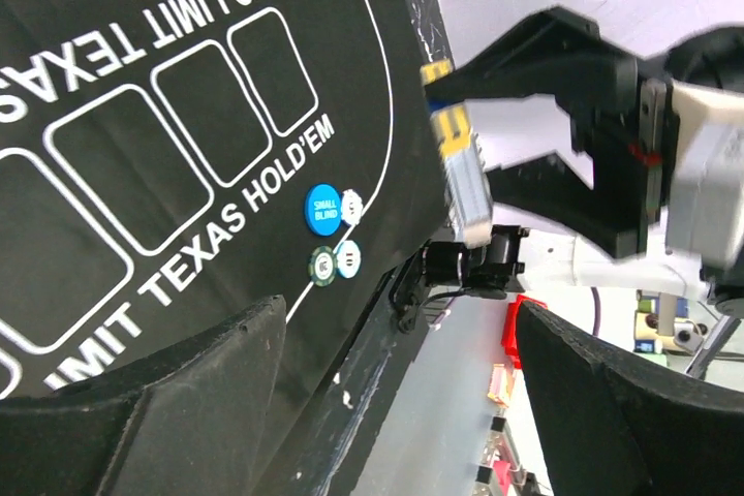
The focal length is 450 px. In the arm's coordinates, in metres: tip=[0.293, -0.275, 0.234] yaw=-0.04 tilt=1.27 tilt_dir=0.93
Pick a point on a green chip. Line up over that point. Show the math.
Green chip: pixel (323, 260)
Spot straight below the gripper: (72, 287)
Error right in the image ≈ 0.220 m
Error up in the image ≈ 0.018 m
Image right, in the arm's axes = (cos(yaw), sin(yaw)) = (cos(-0.04), sin(-0.04)) = (0.999, -0.040)
Image up, in the arm's axes = (-sin(yaw), cos(yaw)) = (0.040, 0.999)
Move = error right × image right + error up × image up = 0.220 × (0.999, -0.040) + 0.018 × (0.040, 0.999) = (0.221, 0.009) m
New position = tip + move = (0.293, -0.275) + (0.221, 0.009) = (0.514, -0.266) m
Distance to move = √(0.221² + 0.009²) = 0.221 m
Lined up before the move (within 0.02 m)? 0.221 ≥ 0.02, so no
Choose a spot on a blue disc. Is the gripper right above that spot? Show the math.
Blue disc: pixel (323, 196)
Spot straight below the gripper: (72, 287)
Error right in the image ≈ 0.214 m
Error up in the image ≈ 0.081 m
Image right, in the arm's axes = (cos(yaw), sin(yaw)) = (cos(-0.04), sin(-0.04)) = (0.999, -0.040)
Image up, in the arm's axes = (-sin(yaw), cos(yaw)) = (0.040, 0.999)
Move = error right × image right + error up × image up = 0.214 × (0.999, -0.040) + 0.081 × (0.040, 0.999) = (0.217, 0.072) m
New position = tip + move = (0.293, -0.275) + (0.217, 0.072) = (0.510, -0.203) m
Distance to move = √(0.217² + 0.072²) = 0.229 m
Lined up (within 0.02 m)? 0.229 ≥ 0.02, so no
